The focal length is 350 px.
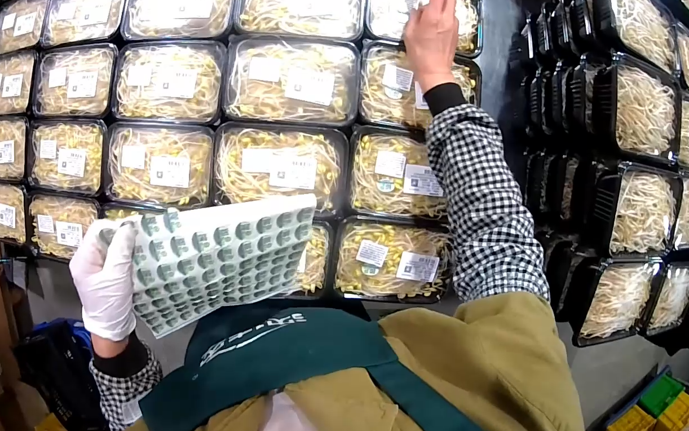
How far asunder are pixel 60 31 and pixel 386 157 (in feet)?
1.915

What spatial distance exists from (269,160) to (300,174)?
4.7cm

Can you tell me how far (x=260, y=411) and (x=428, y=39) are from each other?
43.7 cm

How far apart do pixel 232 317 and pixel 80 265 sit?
1.059 ft

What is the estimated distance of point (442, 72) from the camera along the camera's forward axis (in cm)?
41.0

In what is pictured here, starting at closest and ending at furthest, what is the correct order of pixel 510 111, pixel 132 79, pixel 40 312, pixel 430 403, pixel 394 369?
pixel 430 403 → pixel 394 369 → pixel 132 79 → pixel 510 111 → pixel 40 312

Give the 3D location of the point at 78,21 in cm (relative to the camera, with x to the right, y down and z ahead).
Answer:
(-42.4, -31.9, 37.8)

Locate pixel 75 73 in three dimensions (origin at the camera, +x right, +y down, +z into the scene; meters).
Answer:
(-0.422, -0.227, 0.398)

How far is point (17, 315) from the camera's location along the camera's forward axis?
4.060 feet

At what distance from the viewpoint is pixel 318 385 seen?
25.0 centimetres

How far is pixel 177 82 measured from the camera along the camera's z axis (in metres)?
0.424

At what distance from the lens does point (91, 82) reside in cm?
40.6

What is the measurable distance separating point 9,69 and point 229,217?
1.874 ft

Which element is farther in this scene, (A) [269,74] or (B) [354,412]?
(A) [269,74]

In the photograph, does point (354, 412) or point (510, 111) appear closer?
point (354, 412)

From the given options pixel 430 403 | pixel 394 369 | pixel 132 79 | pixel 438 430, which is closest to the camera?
pixel 438 430

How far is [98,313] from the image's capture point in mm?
247

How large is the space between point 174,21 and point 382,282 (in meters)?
0.496

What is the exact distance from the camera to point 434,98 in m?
0.419

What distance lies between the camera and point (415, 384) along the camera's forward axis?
0.252 metres

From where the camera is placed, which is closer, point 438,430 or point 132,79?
point 438,430

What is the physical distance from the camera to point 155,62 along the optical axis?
418 millimetres

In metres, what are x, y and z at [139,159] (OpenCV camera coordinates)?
(-0.296, -0.080, 0.438)
